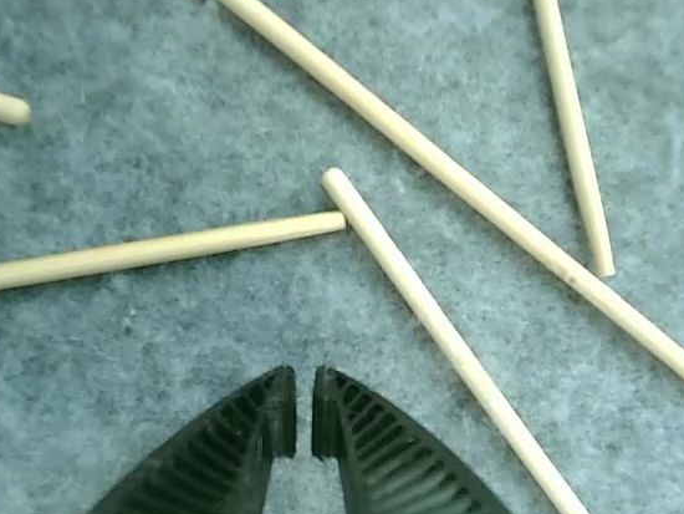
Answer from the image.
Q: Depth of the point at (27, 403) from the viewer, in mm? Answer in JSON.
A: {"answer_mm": 123}
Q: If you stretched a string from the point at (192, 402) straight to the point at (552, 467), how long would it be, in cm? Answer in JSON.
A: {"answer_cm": 9.0}
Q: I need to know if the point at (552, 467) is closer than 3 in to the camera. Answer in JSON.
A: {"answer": false}
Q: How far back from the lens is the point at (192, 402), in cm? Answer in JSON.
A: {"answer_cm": 12.9}
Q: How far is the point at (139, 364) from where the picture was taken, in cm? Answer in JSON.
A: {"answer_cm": 12.7}
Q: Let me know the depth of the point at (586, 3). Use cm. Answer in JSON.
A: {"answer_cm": 14.9}
